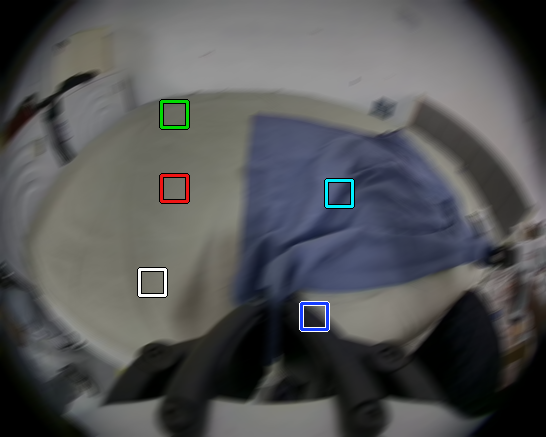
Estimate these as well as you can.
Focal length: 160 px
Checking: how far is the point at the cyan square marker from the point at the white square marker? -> I get 10 inches.
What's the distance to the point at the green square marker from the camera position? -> The point at the green square marker sits about 16 inches away.
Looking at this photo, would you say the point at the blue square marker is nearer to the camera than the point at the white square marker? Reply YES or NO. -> YES
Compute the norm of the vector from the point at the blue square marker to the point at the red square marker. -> Looks like 9 inches.
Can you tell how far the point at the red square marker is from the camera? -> 8 inches.
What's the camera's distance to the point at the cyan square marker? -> 8 inches, roughly.
